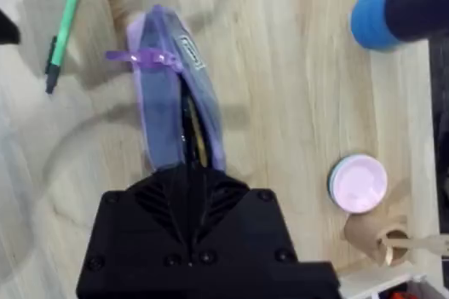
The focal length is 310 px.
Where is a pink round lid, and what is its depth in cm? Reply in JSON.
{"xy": [358, 179], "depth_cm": 42.7}
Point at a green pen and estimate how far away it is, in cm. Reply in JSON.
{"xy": [59, 43], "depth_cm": 35.0}
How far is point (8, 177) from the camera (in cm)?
37.3
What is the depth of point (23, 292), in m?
0.397
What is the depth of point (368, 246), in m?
0.404
